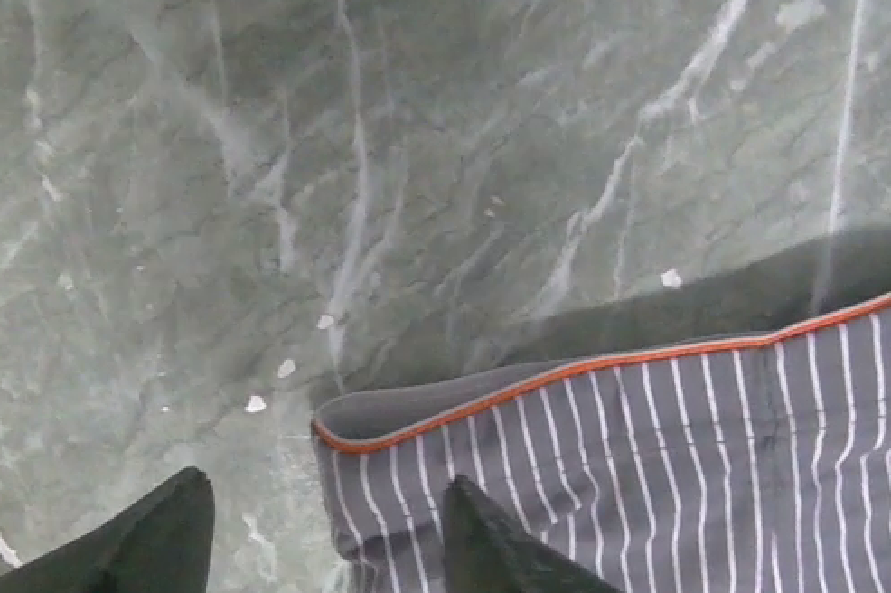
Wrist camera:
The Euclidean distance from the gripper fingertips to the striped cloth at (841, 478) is 133 mm.
